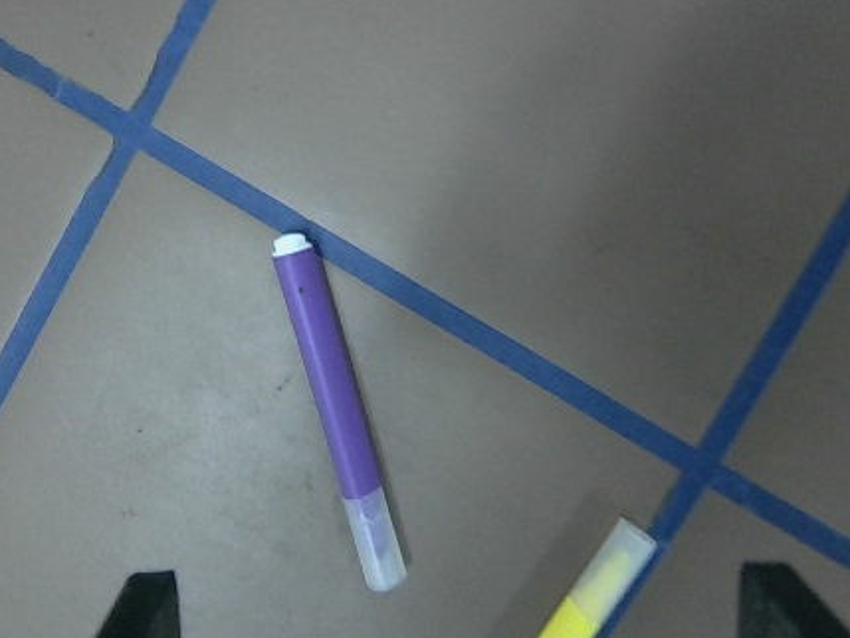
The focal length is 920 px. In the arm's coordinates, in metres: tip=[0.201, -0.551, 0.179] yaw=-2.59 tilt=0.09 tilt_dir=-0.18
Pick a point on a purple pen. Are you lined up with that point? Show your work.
Purple pen: pixel (333, 411)
Going straight down, the gripper lands at: (452, 387)
Offset right in the image ~ -0.043 m
Offset up in the image ~ -0.007 m
Image right, in the arm's axes = (cos(yaw), sin(yaw)) = (cos(-2.59), sin(-2.59)) = (-0.852, -0.524)
Image up, in the arm's axes = (-sin(yaw), cos(yaw)) = (0.524, -0.852)
Move = offset right * image right + offset up * image up = -0.043 * (-0.852, -0.524) + (-0.007) * (0.524, -0.852) = (0.033, 0.028) m
Goal = tip + move = (0.201, -0.551) + (0.033, 0.028) = (0.234, -0.523) m
Distance to move = sqrt(0.033**2 + 0.028**2) = 0.043 m
Lined up (within 0.02 m)? 0.043 >= 0.02, so no
